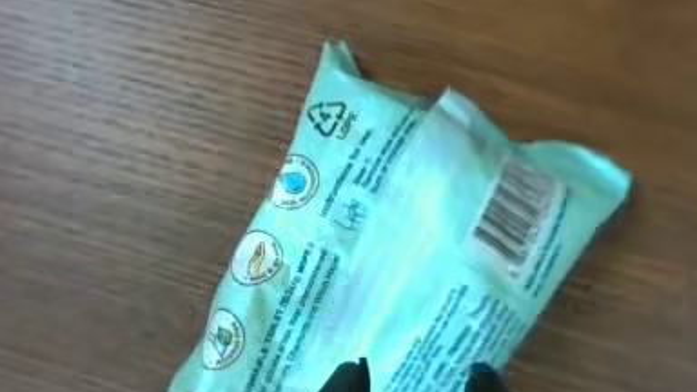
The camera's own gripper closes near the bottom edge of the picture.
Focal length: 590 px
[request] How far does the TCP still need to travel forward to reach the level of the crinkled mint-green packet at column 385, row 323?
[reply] Still 0.035 metres.
